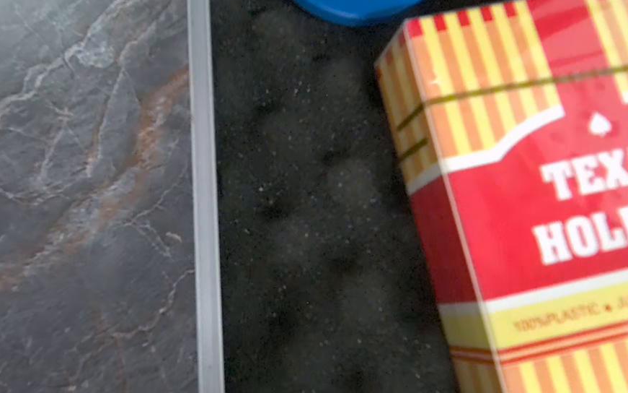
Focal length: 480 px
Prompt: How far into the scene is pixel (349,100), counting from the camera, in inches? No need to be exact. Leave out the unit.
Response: 5

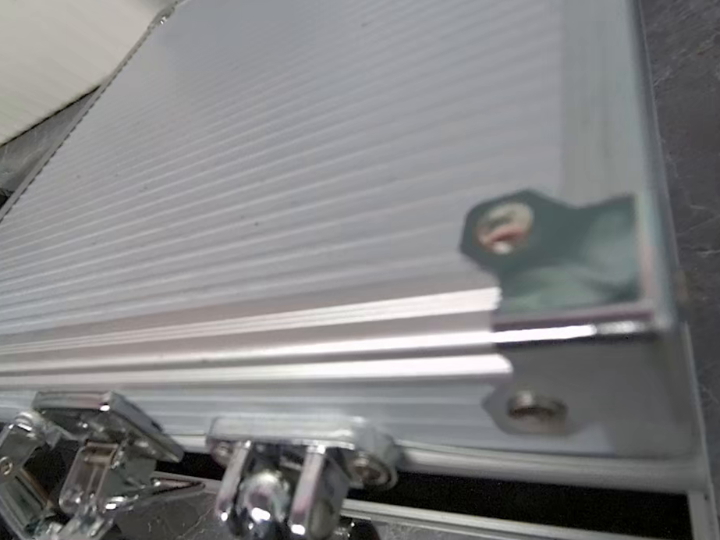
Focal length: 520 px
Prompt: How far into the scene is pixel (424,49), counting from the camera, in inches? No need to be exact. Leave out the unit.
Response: 4

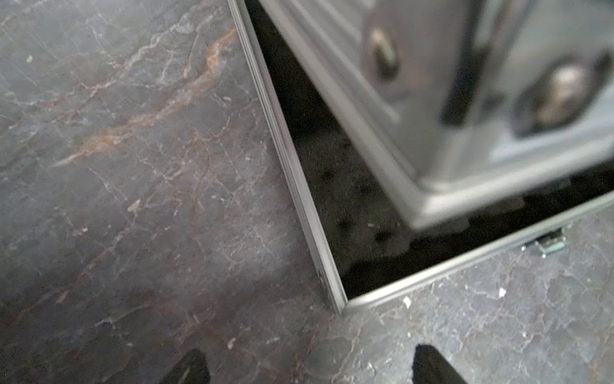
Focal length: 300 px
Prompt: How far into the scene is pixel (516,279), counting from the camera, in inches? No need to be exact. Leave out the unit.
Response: 6

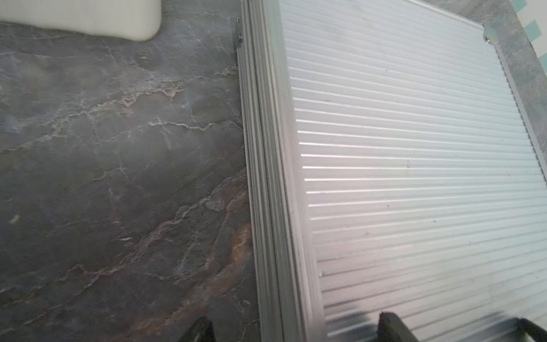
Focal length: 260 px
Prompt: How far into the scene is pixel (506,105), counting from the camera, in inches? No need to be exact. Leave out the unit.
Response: 7

